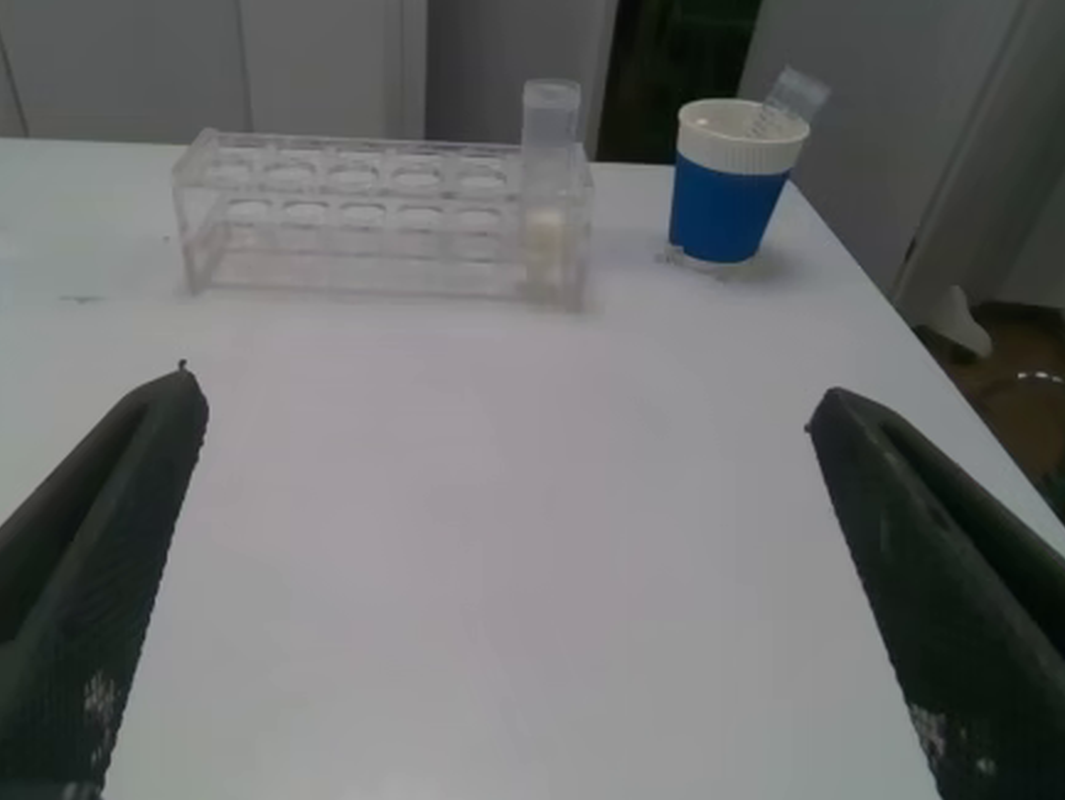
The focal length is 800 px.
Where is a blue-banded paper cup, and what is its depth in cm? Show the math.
Location: (734, 166)
Edge pixels: (731, 261), (745, 102)
Apparent span = sqrt((745 - 731)^2 + (261 - 102)^2) = 160 px
Actual span ≈ 10.1 cm
Distance from the camera = focal length * actual span / apparent span = 800 * 10.1 / 160 = 50.5 cm
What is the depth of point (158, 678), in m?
0.280
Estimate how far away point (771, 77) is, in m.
1.429
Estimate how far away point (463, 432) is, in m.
0.386
